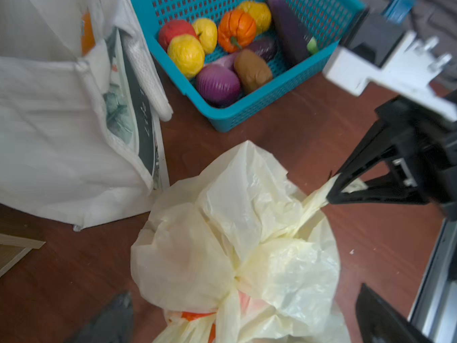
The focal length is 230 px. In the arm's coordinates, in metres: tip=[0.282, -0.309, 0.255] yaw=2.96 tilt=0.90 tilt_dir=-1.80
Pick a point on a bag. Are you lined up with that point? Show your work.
Bag: pixel (235, 254)
Going straight down, the gripper lands at: (237, 294)
Offset right in the image ~ -0.003 m
Offset up in the image ~ 0.025 m
Image right, in the arm's axes = (cos(yaw), sin(yaw)) = (cos(2.96), sin(2.96)) = (-0.984, 0.181)
Image up, in the arm's axes = (-sin(yaw), cos(yaw)) = (-0.181, -0.984)
Move = offset right * image right + offset up * image up = -0.003 * (-0.984, 0.181) + 0.025 * (-0.181, -0.984) = (-0.002, -0.025) m
Goal = tip + move = (0.282, -0.309) + (-0.002, -0.025) = (0.280, -0.334) m
Length of the move = sqrt((-0.002)**2 + (-0.025)**2) = 0.025 m
Lined up (within 0.02 m)? 0.025 >= 0.02, so no
